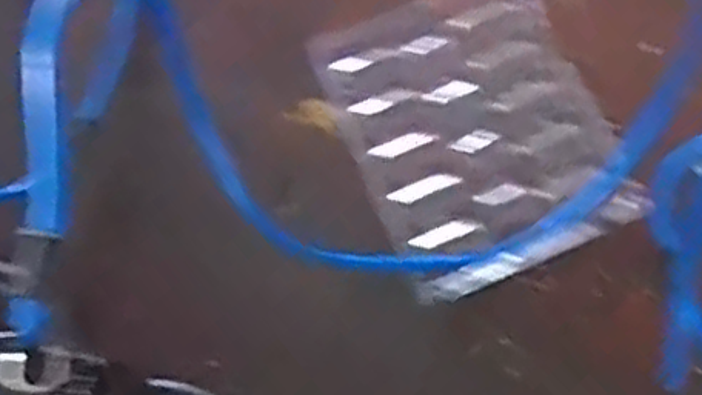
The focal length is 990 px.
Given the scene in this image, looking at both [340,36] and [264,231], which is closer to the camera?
[264,231]

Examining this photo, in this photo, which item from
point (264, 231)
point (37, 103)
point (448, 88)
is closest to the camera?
point (37, 103)

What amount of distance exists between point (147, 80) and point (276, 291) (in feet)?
0.538

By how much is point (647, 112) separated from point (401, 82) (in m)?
0.151

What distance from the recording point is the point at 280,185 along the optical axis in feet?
2.010

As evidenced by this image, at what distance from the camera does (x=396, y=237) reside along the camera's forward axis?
0.580 m

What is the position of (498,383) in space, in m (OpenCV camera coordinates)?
(0.086, 0.108, 0.576)

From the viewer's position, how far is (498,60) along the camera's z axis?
23.90 inches

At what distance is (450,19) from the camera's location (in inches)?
24.25

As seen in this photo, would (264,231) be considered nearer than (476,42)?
Yes

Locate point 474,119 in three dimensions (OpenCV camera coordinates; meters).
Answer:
(0.075, -0.047, 0.596)

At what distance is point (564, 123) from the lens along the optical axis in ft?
1.938

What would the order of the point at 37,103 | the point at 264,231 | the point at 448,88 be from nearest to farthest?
the point at 37,103
the point at 264,231
the point at 448,88

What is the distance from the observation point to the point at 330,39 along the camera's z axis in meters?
0.617

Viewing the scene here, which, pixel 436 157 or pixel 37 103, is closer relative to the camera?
pixel 37 103

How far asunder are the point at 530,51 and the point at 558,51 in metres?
0.017

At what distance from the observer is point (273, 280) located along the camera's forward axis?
1.815ft

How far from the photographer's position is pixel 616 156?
1.816 feet

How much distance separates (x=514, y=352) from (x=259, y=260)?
15.7cm

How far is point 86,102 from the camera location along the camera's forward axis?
2.029ft

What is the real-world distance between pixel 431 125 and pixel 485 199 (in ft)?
0.184

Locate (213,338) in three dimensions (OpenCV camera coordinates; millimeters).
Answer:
(-76, 79, 556)

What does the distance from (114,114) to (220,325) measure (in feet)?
0.516
